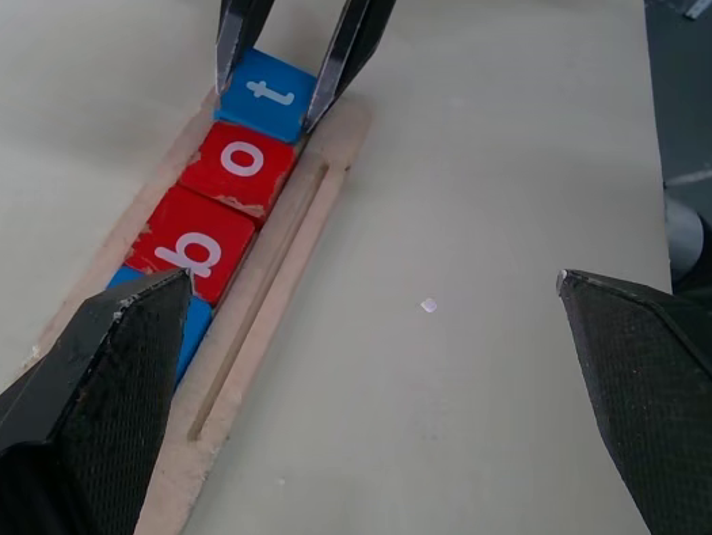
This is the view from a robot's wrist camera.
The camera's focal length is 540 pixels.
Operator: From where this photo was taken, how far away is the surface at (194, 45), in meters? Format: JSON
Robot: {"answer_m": 0.207}
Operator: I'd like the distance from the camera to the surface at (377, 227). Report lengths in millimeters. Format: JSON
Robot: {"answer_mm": 195}
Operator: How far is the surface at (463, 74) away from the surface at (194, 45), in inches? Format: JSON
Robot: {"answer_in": 4.5}
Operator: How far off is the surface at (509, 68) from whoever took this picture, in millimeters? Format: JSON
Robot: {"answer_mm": 244}
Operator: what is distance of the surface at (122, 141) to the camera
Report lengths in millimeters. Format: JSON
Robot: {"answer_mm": 185}
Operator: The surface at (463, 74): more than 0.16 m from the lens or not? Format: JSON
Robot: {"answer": true}
